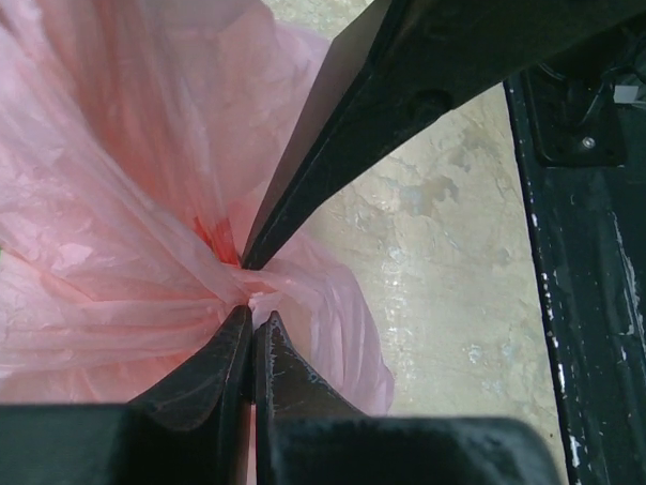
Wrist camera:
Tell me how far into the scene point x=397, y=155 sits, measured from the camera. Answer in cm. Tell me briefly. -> It's 36.1 cm away.
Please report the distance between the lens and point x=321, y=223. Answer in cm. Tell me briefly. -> It's about 33.4 cm away.
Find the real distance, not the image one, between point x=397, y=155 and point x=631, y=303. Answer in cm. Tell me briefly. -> It's about 19.7 cm.
